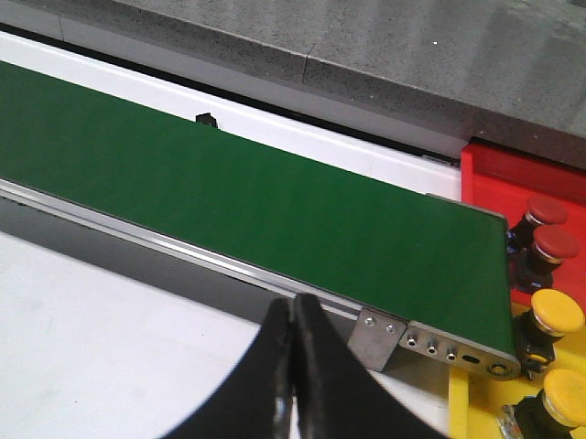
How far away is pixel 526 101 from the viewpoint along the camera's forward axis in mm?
552

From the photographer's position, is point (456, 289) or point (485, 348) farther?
point (456, 289)

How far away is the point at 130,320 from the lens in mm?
364

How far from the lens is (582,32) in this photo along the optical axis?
0.798 meters

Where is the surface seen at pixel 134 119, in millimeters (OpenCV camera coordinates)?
(-152, -87, 441)

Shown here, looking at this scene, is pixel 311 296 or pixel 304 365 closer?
pixel 304 365

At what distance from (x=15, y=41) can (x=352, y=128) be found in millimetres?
502

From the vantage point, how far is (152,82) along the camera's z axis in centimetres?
63.3

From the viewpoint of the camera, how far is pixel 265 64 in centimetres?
57.1

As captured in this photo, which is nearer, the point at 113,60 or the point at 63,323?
the point at 63,323

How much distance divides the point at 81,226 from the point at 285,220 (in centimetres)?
16.3

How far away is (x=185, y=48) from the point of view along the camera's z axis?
59.0cm

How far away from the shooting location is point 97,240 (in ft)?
1.212

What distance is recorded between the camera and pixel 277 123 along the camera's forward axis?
1.990ft

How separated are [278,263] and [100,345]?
0.149 meters

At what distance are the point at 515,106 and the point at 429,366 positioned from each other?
337 mm

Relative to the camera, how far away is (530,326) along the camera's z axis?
354mm

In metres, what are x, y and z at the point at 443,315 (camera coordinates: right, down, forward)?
(0.111, 0.077, 0.327)

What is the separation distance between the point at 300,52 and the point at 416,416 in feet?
1.756

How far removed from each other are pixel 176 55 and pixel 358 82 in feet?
0.825

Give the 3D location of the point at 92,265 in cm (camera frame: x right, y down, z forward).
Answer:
(-17.2, 5.0, 39.5)

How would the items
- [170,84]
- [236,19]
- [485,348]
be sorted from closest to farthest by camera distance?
[485,348]
[236,19]
[170,84]

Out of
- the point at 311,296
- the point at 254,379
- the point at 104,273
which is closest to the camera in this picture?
the point at 254,379
